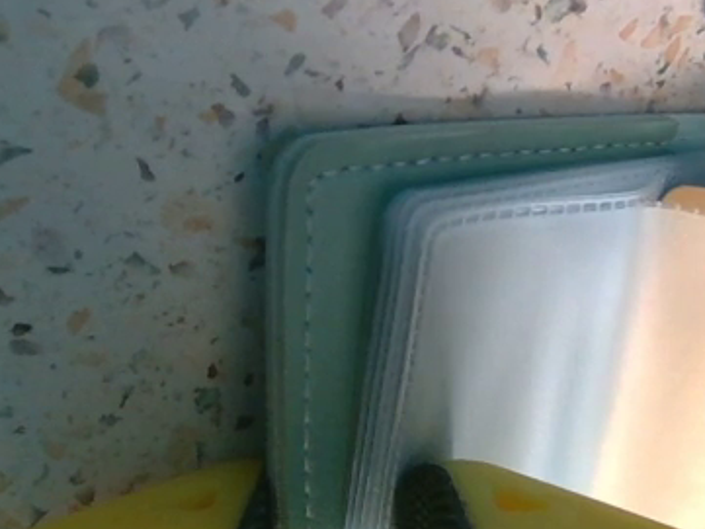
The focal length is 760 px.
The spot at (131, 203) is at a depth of 7.1 cm.
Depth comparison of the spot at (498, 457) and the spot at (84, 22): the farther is the spot at (498, 457).
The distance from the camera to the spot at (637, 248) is 10.0 cm.
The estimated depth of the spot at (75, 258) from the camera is 7.1 cm.
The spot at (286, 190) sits 7.8 cm from the camera.
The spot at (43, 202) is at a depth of 6.7 cm.
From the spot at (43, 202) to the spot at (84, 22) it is 1.6 cm.
